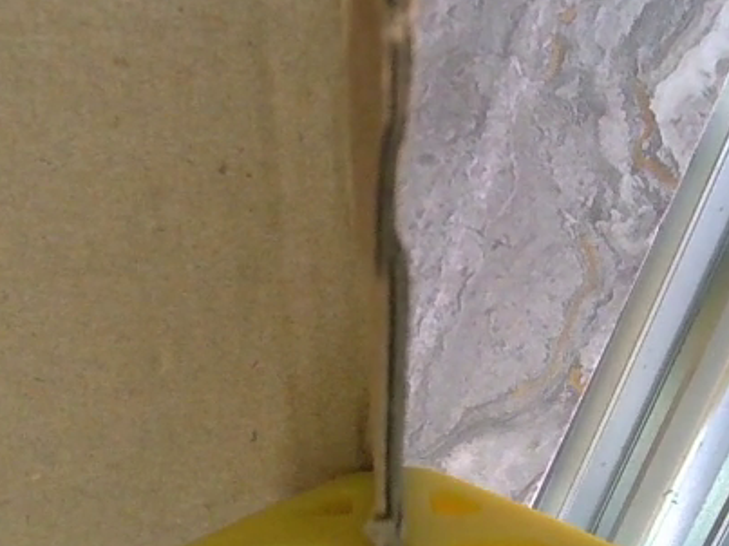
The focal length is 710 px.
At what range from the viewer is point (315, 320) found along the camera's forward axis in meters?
0.120

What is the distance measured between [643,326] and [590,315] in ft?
0.091

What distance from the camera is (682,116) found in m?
0.130

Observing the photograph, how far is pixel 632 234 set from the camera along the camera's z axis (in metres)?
0.137

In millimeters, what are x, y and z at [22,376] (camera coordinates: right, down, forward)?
(-59, 18, 123)

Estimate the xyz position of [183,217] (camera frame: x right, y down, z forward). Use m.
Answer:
(-0.029, -0.009, 0.115)

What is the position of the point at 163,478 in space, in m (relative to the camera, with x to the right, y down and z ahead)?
(-0.036, 0.037, 0.130)

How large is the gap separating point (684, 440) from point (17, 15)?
0.158m

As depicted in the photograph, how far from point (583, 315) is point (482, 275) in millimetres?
24

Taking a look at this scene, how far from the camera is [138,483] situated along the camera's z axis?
130 mm

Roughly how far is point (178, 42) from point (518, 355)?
0.086m

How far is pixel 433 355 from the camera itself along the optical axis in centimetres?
13.9

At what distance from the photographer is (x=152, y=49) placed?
0.106 metres

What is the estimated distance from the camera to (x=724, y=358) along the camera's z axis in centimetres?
15.6

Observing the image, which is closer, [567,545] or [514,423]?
[567,545]

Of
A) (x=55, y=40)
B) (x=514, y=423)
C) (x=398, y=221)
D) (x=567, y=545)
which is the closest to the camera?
(x=567, y=545)

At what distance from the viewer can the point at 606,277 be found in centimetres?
13.9

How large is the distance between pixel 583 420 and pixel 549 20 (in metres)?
0.090

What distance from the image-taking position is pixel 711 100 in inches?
5.11

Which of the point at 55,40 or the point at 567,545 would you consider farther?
the point at 55,40

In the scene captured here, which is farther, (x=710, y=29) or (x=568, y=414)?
(x=568, y=414)

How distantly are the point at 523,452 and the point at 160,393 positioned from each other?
0.075 metres

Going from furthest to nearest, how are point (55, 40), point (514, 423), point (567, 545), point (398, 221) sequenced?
point (514, 423)
point (398, 221)
point (55, 40)
point (567, 545)
